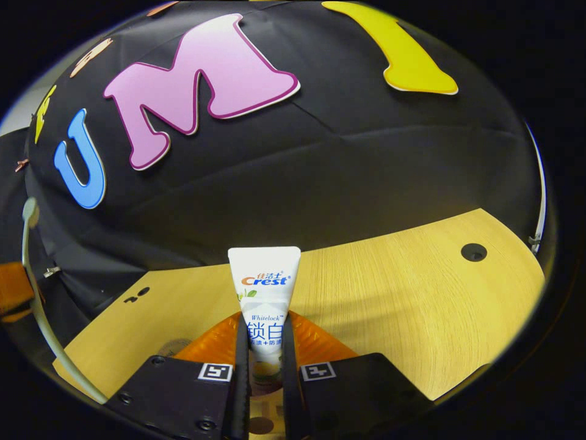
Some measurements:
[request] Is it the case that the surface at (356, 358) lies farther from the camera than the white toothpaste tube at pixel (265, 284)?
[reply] No
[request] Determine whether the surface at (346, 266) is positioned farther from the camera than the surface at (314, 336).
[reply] Yes
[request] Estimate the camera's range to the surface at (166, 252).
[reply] Approx. 44.0 centimetres
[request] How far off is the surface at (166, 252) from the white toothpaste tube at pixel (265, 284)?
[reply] Approx. 46.1 centimetres
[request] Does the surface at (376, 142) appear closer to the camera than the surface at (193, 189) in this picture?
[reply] Yes
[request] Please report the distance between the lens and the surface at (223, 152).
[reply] Approx. 29.5 centimetres
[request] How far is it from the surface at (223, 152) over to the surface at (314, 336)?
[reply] Approx. 31.2 centimetres
